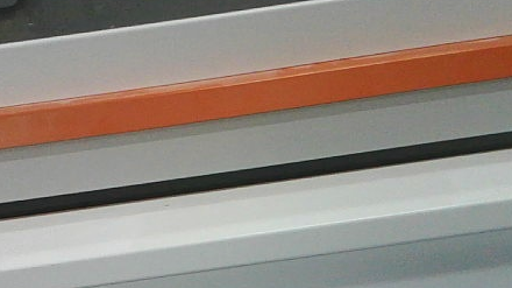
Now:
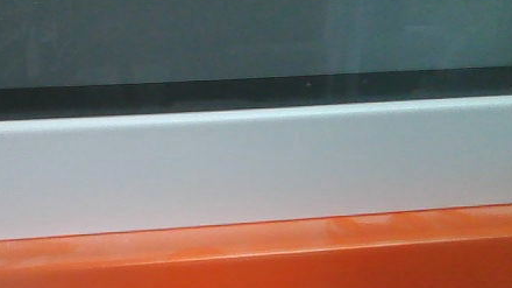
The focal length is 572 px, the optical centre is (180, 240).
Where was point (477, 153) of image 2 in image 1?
[371, 20]
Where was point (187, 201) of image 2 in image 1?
[215, 59]
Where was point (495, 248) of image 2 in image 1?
[378, 68]
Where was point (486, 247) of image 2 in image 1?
[374, 67]
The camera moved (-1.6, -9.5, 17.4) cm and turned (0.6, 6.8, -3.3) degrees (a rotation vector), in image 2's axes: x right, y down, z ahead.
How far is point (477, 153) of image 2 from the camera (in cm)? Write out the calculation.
In image 1: (371, 20)
Lens distortion: small
Without the rotation = (371, 20) rotated by (-0.6, -6.8, 3.3) degrees = (309, 43)
Parallax in x = 309 − 477 = -168 px
Pixels from centre = 309 − 180 = 129 px
Depth = (focal length × move right − pixels from centre × move ahead) / parallax = (572 × (-1.6) − 129 × 17.4) / (-168) = (-915.2 − 2244.6) / (-168) = -3159.8 / (-168) = 18.8 cm
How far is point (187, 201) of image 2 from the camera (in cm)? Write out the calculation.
In image 1: (215, 59)
Lens distortion: small
Without the rotation = (215, 59) rotated by (-0.6, -6.8, 3.3) degrees = (157, 66)
Parallax in y = 66 − 201 = -135 px
Pixels from centre = 66 − 240 = -174 px
Depth = (focal length × move down − pixels from centre × move ahead) / parallax = (572 × (-9.5) − (-174) × 17.4) / (-135) = (-5434 − (-3027.6)) / (-135) = -2406.4 / (-135) = 17.8 cm
